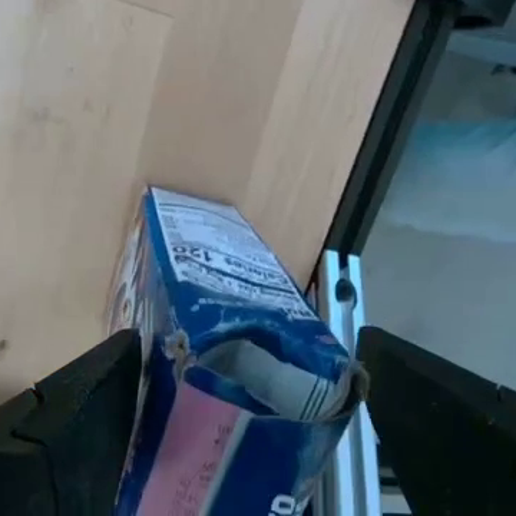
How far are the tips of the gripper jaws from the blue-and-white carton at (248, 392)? 0.029 meters.
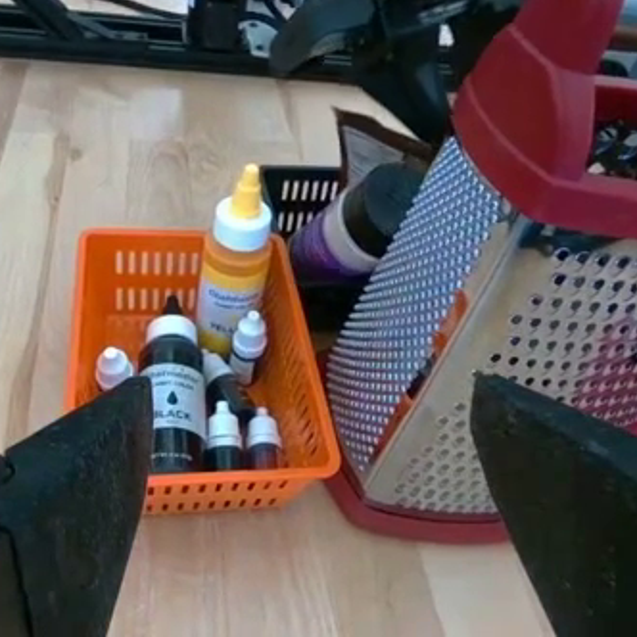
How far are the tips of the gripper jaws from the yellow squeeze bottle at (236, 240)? 0.195 meters.
